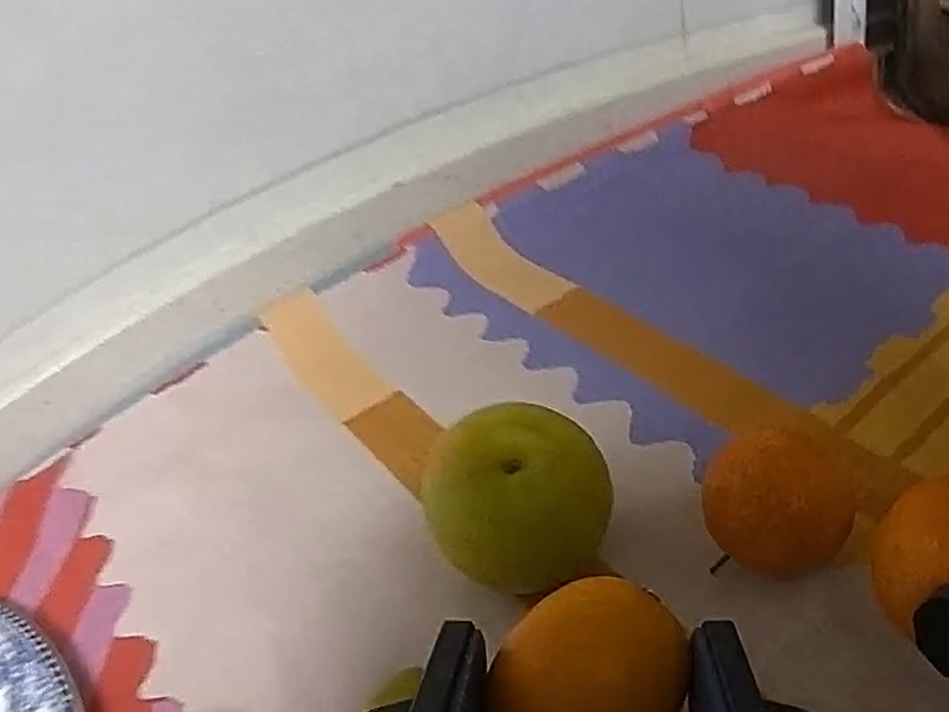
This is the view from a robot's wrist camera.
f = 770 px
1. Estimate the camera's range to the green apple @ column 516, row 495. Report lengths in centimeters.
Around 18 centimeters
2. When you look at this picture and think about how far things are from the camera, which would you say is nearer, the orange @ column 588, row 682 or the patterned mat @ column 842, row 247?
The orange
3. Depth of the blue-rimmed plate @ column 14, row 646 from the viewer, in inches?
Around 8 inches
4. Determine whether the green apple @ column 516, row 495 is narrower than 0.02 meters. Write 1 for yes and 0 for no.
0
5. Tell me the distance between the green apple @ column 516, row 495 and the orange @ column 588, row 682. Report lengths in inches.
Around 3 inches
